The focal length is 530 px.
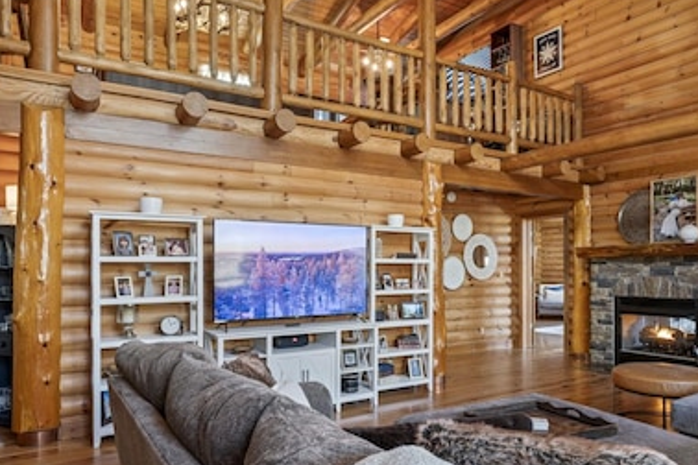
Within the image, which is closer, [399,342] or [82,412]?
[82,412]

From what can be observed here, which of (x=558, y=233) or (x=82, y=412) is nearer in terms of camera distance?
(x=82, y=412)

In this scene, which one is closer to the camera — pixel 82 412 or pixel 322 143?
pixel 82 412

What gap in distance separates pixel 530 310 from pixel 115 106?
630 cm

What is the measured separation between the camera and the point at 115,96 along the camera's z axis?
167 inches

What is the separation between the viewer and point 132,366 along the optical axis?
219 centimetres

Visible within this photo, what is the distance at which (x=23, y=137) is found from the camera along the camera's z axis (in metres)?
3.83

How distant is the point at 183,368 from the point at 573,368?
560 cm

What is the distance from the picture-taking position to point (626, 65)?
6.36m

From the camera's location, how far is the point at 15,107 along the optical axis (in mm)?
3852

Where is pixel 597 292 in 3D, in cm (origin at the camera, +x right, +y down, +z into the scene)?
(311, 76, 639)

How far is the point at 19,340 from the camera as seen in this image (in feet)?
12.0

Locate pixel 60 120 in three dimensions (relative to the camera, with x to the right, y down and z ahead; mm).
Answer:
(-2004, -758, 3926)

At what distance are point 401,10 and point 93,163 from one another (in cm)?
622

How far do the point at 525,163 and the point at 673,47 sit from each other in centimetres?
210

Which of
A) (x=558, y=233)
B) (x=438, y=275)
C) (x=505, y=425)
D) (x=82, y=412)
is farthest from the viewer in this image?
(x=558, y=233)

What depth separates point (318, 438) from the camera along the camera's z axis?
100 centimetres

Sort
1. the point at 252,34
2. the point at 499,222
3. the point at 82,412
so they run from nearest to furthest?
the point at 82,412
the point at 252,34
the point at 499,222

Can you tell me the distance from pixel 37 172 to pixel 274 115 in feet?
5.76

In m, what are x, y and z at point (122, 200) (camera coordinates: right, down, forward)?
(-1.75, -0.23, 4.29)

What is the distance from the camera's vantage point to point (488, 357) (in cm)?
705

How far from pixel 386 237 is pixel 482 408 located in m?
2.92

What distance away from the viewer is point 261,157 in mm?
4697
